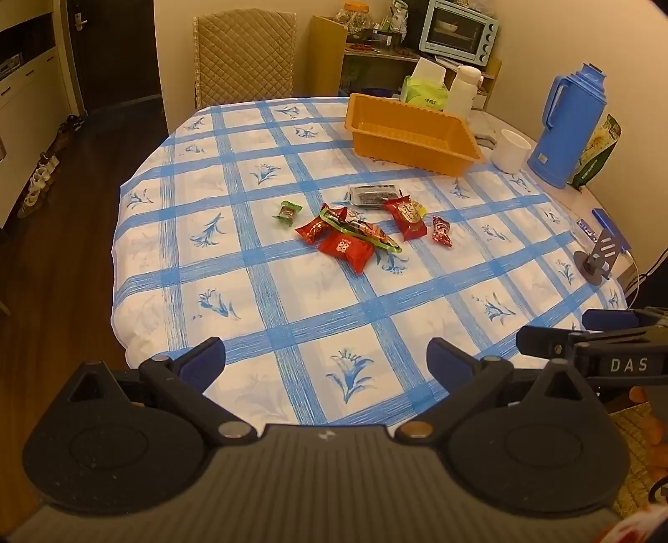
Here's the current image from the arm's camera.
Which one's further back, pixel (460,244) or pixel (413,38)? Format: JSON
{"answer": "pixel (413,38)"}
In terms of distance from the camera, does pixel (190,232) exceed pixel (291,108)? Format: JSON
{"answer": false}
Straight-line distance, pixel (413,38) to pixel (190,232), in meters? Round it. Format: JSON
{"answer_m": 1.40}
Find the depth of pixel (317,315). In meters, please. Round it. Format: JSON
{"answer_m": 0.35}
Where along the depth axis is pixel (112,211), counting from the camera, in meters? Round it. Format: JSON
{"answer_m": 1.43}
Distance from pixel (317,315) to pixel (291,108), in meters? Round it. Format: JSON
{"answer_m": 0.55}
